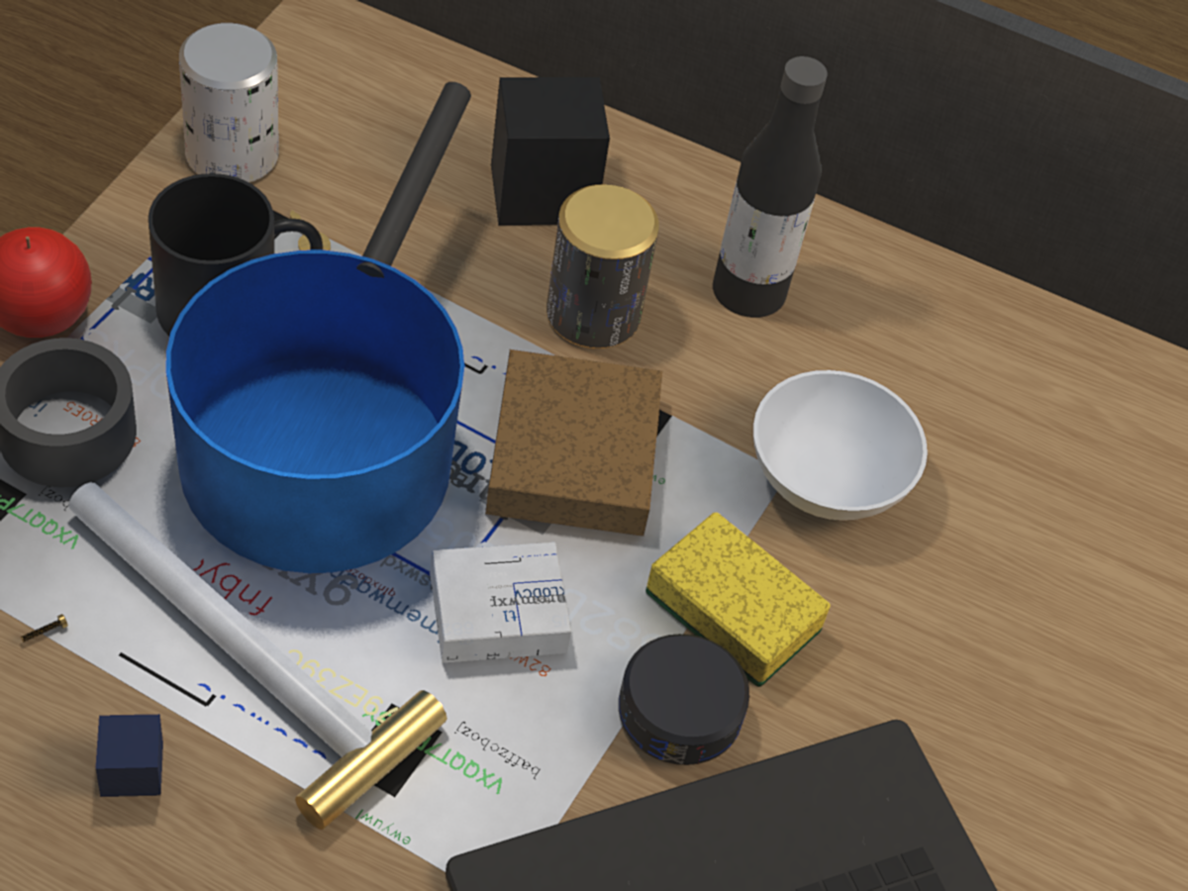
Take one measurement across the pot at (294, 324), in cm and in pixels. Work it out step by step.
Real span: about 19.1 cm
Endpoints: (176, 322), (456, 329)
Apparent span = sqrt((456 - 176)^2 + (329 - 322)^2) = 280 px
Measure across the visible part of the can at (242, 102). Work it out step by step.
Real span: about 7.2 cm
Endpoints: (182, 104), (277, 101)
Apparent span = sqrt((277 - 182)^2 + (104 - 101)^2) = 95 px
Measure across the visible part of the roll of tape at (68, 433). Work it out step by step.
Real span: about 10.7 cm
Endpoints: (68, 338), (68, 486)
Apparent span = 486 - 338 = 148 px
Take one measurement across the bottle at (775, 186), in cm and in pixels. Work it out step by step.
Real span: about 5.8 cm
Endpoints: (738, 177), (814, 196)
Apparent span = sqrt((814 - 738)^2 + (196 - 177)^2) = 78 px
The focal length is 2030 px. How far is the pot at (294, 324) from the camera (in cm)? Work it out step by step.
Distance from the camera = focal length * real span / apparent span = 2030 * 19.1 / 280 = 138.5 cm
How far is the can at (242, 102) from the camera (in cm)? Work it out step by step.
Distance from the camera = focal length * real span / apparent span = 2030 * 7.2 / 95 = 153.9 cm
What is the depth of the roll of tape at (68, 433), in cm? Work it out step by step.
Distance from the camera = focal length * real span / apparent span = 2030 * 10.7 / 148 = 146.8 cm
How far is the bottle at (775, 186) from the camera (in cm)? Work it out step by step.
Distance from the camera = focal length * real span / apparent span = 2030 * 5.8 / 78 = 150.9 cm
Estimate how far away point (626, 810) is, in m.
1.31
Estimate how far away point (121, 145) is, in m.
2.71
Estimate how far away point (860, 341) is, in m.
1.59
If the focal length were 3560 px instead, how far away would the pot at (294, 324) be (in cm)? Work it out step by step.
Distance from the camera = focal length * real span / apparent span = 3560 * 19.1 / 280 = 242.8 cm
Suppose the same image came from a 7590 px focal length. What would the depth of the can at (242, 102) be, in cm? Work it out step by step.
Distance from the camera = focal length * real span / apparent span = 7590 * 7.2 / 95 = 575.2 cm
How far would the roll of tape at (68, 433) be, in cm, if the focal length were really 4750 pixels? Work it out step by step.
Distance from the camera = focal length * real span / apparent span = 4750 * 10.7 / 148 = 343.4 cm
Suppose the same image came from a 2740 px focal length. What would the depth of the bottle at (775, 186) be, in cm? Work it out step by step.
Distance from the camera = focal length * real span / apparent span = 2740 * 5.8 / 78 = 203.7 cm
